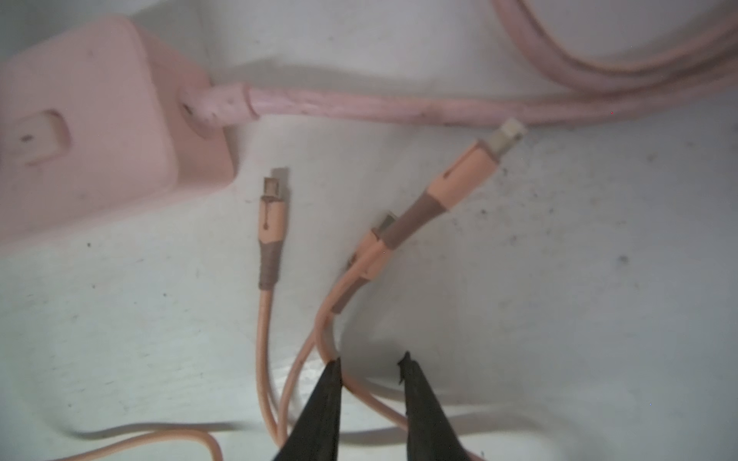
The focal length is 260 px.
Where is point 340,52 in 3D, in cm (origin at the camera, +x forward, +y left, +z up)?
(8.3, 1.0, 5.3)

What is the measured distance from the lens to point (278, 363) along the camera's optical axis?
105mm

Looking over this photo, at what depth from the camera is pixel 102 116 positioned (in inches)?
2.71

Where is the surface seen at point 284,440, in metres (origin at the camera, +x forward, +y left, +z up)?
(0.109, 0.037, -0.083)

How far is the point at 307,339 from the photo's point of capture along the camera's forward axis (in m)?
0.102

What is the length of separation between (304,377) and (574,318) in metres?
0.102

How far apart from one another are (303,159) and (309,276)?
40 millimetres

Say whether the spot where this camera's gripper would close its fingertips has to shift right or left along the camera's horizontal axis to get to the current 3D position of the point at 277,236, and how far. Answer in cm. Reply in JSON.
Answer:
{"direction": "left", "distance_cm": 3.5}

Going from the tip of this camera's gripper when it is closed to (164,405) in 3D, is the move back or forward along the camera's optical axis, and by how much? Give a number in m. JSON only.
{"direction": "forward", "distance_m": 0.019}

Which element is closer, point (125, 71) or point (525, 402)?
point (125, 71)

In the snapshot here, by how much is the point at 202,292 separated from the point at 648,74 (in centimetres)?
16.2

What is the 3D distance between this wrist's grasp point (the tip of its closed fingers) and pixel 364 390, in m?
0.011

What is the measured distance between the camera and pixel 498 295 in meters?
0.091

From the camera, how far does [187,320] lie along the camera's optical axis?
0.348 ft

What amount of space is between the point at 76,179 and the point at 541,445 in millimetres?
173

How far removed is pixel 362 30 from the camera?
82mm

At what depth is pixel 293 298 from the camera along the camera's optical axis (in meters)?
0.100

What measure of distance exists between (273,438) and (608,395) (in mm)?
130

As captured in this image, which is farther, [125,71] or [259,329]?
[259,329]

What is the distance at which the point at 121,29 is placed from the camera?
6.5 cm

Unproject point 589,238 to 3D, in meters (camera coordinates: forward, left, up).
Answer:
(0.084, -0.071, -0.003)

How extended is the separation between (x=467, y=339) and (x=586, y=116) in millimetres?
76

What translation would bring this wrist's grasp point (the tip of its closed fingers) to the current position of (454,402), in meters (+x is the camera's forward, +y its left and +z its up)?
(0.004, -0.031, -0.011)

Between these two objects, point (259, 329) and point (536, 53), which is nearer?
point (536, 53)

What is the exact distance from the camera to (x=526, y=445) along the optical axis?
9.8 cm
